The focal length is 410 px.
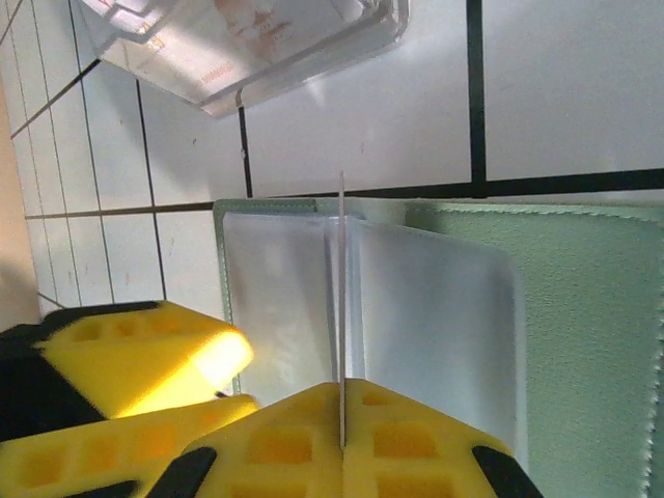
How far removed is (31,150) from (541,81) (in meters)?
0.521

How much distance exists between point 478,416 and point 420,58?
9.8cm

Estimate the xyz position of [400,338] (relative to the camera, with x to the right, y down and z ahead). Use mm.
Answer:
(21, 26, 125)

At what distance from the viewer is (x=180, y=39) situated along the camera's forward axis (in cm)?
13.8

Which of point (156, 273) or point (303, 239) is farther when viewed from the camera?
point (156, 273)

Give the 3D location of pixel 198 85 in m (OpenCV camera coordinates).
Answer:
(-0.052, -0.066, 0.160)

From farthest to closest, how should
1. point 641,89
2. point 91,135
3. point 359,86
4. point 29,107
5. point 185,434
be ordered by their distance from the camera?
point 29,107 > point 91,135 > point 359,86 > point 185,434 > point 641,89

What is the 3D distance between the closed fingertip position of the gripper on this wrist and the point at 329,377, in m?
0.047

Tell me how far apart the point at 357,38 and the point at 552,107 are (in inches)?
2.43

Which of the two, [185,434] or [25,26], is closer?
[185,434]

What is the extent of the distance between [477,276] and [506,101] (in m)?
0.043

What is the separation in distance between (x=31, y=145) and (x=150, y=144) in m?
0.311

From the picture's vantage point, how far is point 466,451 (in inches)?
2.41

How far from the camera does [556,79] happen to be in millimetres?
88

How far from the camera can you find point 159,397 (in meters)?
0.132

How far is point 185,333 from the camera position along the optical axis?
0.445ft

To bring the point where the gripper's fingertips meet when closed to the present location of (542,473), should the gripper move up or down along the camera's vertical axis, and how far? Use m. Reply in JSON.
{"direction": "down", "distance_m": 0.021}

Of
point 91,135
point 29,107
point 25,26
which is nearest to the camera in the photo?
point 91,135

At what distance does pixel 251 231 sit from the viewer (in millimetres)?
161

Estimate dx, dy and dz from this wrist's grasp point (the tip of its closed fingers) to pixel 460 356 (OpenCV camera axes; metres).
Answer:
(0.033, -0.006, 0.020)

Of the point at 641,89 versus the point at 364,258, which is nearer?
the point at 641,89

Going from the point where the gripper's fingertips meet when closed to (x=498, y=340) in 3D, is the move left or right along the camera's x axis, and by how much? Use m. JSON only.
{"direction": "right", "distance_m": 0.041}

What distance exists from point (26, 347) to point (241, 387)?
0.091m

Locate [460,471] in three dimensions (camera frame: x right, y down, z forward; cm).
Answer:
(1.8, 3.0, 5.7)

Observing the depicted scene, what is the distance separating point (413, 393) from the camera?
0.123m

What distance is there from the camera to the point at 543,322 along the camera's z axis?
0.096m

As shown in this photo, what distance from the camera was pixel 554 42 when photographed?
87 millimetres
